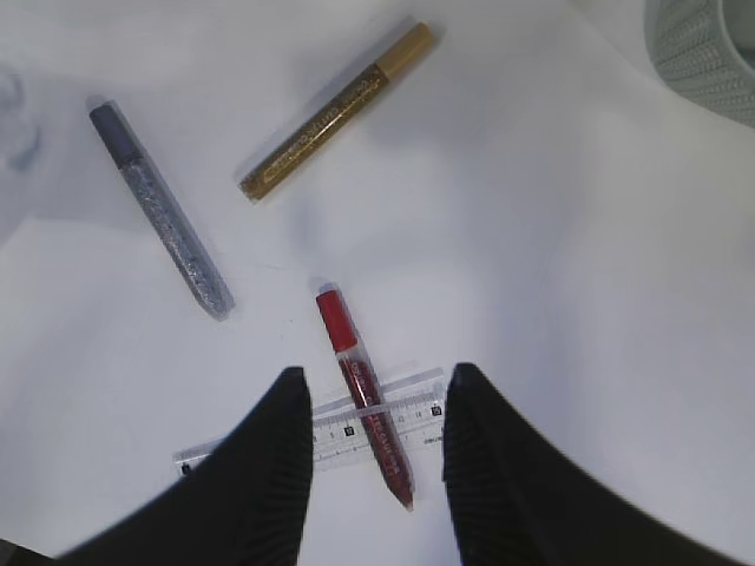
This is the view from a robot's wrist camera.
> Judging by the image, how wide do you think the silver glue pen located at x=166, y=217 is (cm)?
1.8 centimetres.
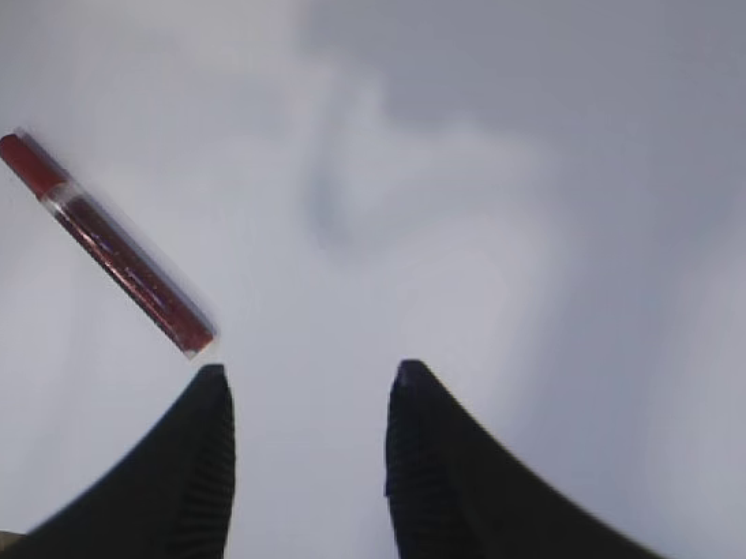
> Judging by the image, how wide do you think the red pen is (cm)?
1.6 centimetres.
